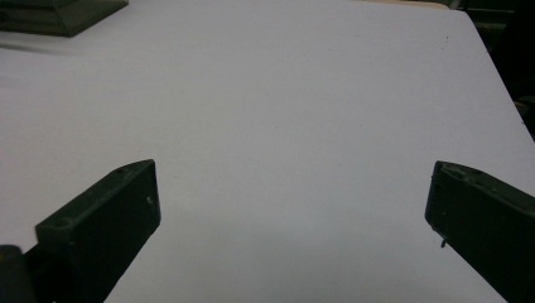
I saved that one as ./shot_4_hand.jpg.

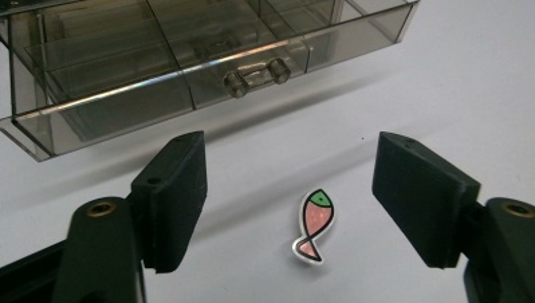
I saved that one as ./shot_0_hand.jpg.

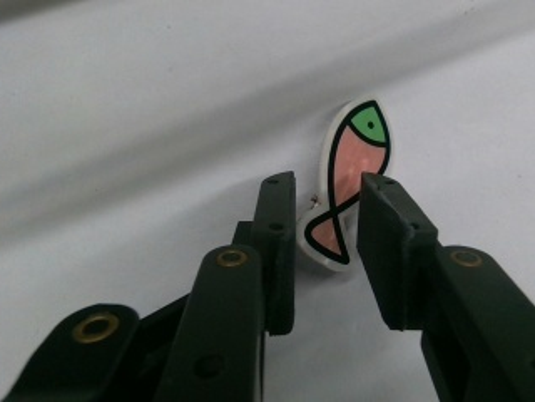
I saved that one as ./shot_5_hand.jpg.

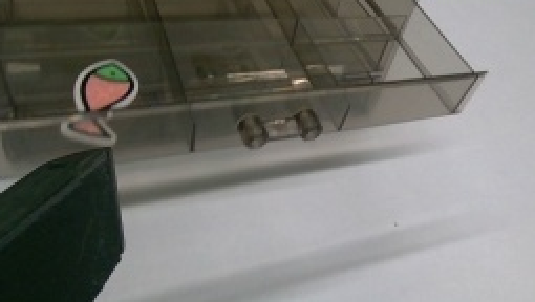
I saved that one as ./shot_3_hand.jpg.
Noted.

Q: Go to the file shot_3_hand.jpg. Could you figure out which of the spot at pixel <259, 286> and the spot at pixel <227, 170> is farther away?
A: The spot at pixel <227, 170> is farther.
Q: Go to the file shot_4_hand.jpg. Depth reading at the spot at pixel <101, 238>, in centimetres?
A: About 6.5 cm.
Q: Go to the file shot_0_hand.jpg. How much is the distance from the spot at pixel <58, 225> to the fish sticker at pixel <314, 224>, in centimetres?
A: Roughly 16.9 cm in a straight line.
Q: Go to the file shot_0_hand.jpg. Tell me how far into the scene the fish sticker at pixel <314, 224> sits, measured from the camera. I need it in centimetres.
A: Maybe 18.8 cm.
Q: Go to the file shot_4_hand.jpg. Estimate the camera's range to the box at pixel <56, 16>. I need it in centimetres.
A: The depth is 34.2 cm.
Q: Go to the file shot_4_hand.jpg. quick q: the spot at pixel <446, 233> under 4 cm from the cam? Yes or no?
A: No
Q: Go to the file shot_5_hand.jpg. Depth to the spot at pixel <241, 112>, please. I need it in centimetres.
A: Roughly 11.9 cm from the viewpoint.
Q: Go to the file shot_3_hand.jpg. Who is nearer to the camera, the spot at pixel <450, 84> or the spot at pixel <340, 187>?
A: Looks like the spot at pixel <450, 84>.
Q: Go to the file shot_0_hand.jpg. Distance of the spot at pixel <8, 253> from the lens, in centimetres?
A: 18.3 cm, roughly.
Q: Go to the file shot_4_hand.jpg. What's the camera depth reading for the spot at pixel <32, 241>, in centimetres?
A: Its depth is about 15.6 cm.
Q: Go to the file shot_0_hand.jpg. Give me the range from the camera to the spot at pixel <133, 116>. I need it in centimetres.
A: It's roughly 14.7 cm from the lens.
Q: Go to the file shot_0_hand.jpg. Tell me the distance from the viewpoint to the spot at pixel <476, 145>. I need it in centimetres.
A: Depth: 23.1 cm.
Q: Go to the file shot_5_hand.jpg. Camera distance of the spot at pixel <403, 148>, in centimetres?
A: 11.6 cm or so.
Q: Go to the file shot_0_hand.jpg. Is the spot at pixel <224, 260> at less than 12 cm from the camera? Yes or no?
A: No
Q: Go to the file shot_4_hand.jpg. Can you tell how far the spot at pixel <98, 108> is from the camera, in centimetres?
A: It's roughly 24.6 cm from the lens.
